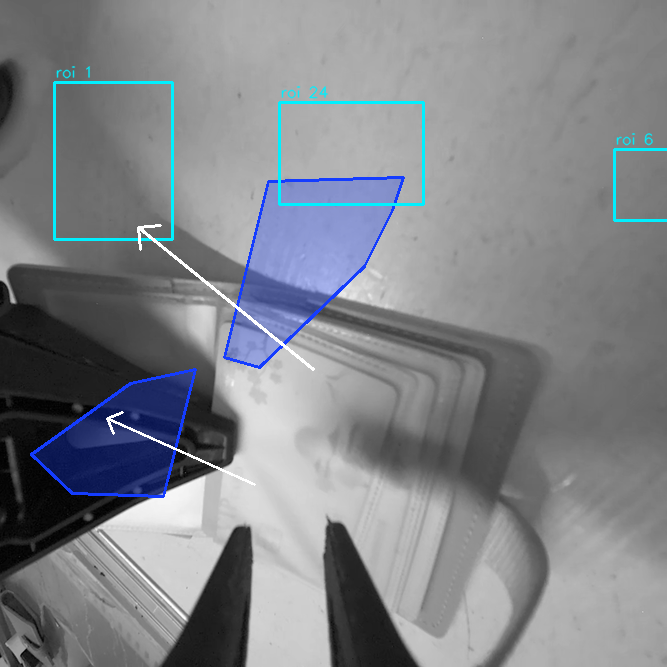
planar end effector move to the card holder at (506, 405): Right by 2.0 inches / up by 1.3 inches
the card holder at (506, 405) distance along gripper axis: 0.5 inches
